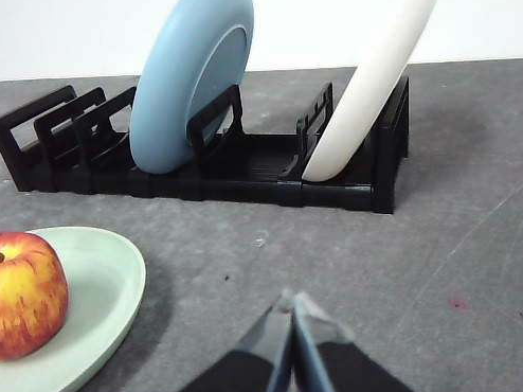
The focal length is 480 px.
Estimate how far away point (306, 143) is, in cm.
41.1
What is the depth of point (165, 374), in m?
0.282
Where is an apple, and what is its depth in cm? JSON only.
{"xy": [6, 283], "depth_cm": 26.8}
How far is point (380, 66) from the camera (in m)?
0.308
